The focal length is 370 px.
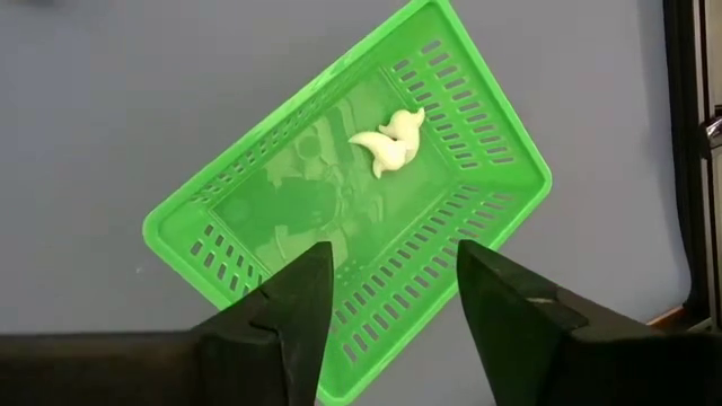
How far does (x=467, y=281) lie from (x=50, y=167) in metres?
0.18

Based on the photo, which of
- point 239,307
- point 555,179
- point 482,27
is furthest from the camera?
point 555,179

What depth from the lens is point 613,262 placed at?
28.1cm

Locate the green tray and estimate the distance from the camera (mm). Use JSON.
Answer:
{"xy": [351, 203], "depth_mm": 204}

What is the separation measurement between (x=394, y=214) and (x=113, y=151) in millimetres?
144

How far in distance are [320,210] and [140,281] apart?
0.307ft

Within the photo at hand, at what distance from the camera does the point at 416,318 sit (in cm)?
16.4

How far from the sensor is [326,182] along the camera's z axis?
0.649ft

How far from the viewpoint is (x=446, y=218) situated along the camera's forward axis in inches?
8.25

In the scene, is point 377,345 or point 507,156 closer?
point 377,345

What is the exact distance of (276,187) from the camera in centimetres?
19.0

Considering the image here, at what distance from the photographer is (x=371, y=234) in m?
0.21

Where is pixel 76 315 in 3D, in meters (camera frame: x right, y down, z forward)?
(-0.130, 0.051, 0.168)

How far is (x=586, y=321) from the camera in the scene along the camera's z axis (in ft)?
0.20

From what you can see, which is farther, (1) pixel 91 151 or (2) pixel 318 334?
(1) pixel 91 151

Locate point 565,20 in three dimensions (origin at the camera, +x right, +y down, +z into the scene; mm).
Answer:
(137, -121, 241)

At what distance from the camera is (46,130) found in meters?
0.16

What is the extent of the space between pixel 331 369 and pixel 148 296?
0.10 metres
